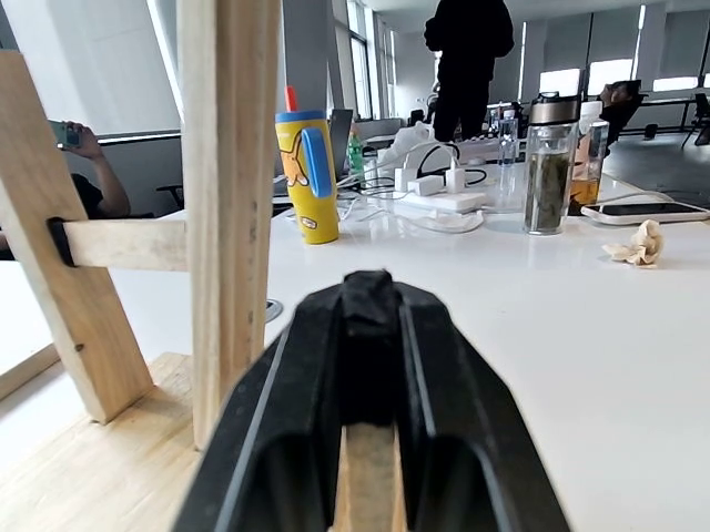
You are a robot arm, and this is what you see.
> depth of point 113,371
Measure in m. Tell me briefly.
Along the camera's viewing axis, point 113,371 is 0.206 m out.
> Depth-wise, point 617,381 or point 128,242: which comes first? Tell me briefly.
Comparing how far point 617,381 and point 128,242 are from the camera, the nearer is point 128,242.
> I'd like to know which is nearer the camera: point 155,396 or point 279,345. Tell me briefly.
Between point 279,345 and point 155,396, the nearer to the camera turns out to be point 279,345.
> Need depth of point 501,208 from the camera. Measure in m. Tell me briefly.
Measured from the camera, point 501,208 is 0.628 m away.
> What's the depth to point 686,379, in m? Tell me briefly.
The estimated depth of point 686,379 from the camera is 0.214 m.
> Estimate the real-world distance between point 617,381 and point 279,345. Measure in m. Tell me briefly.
As the crow flies, point 617,381 to point 279,345 is 0.243 m.
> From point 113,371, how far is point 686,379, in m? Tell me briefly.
The distance separating point 113,371 and point 686,379 is roughly 0.361 m.
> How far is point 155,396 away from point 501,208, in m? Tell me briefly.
Going straight from point 155,396 to point 501,208 covers 0.609 m.
